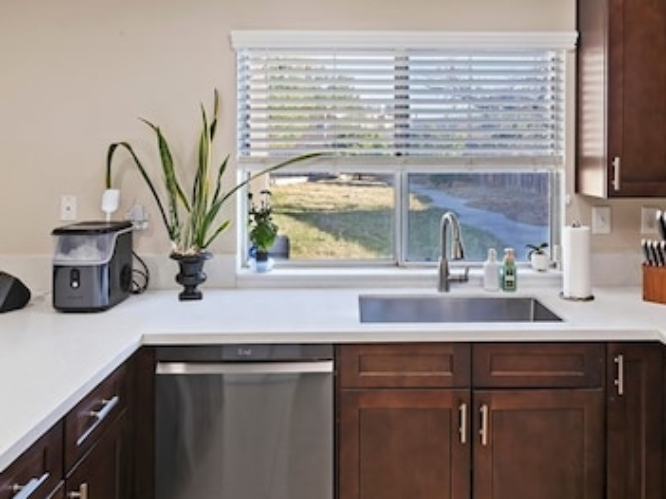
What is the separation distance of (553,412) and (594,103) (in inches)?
49.2

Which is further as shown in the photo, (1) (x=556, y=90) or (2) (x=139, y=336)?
(1) (x=556, y=90)

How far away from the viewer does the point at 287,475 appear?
2.25 metres

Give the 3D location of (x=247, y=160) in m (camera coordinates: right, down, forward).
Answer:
(-0.37, -0.39, 2.82)

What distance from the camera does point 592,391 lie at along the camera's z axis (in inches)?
87.2

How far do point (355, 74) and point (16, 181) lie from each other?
5.06 ft

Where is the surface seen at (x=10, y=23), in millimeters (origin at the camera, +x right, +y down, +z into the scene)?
(-1381, -972, 2751)

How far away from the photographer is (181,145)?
9.23 ft

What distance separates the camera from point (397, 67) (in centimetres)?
278

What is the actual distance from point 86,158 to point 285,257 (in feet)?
3.17

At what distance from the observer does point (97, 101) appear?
9.15 ft

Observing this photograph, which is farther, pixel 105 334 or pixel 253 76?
pixel 253 76

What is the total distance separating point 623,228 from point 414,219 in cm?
93

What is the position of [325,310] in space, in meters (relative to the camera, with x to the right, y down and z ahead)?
(-0.03, 0.22, 2.47)

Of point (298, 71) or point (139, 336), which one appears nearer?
point (139, 336)

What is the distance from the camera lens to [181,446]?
224 cm

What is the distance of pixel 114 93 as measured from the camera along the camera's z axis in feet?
9.14

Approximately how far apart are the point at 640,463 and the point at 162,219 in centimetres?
208

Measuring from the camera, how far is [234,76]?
9.11 ft

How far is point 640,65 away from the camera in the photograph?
7.99 ft

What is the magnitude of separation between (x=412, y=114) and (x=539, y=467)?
4.89 feet
